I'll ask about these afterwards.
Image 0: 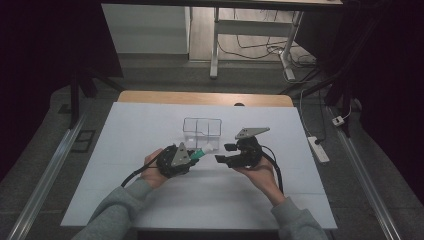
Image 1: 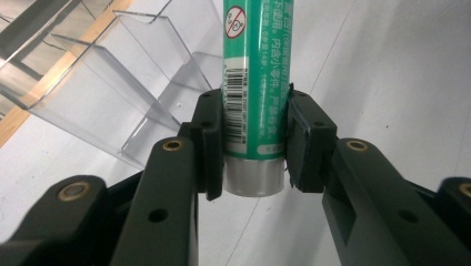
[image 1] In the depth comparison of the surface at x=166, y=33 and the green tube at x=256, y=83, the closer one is the green tube at x=256, y=83.
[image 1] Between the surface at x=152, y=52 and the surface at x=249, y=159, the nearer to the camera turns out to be the surface at x=249, y=159.
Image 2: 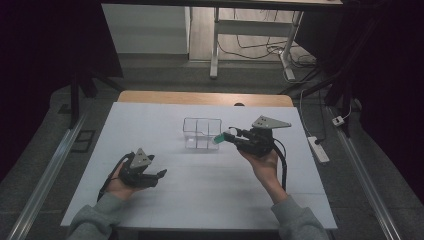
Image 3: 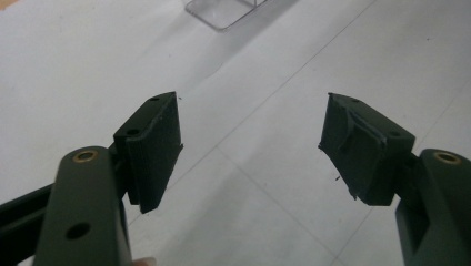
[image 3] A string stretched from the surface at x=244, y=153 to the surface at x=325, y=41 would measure 12cm.
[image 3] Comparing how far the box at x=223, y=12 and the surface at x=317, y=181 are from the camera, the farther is the box at x=223, y=12.
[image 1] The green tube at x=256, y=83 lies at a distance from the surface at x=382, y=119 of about 12cm.
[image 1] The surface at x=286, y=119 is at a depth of 9cm.
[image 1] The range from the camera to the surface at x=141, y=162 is 20cm.
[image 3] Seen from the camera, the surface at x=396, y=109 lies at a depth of 16cm.
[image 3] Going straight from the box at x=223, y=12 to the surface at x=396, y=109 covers 17cm.
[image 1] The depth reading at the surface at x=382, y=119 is 16cm.
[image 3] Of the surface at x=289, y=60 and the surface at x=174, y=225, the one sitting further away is the surface at x=289, y=60.
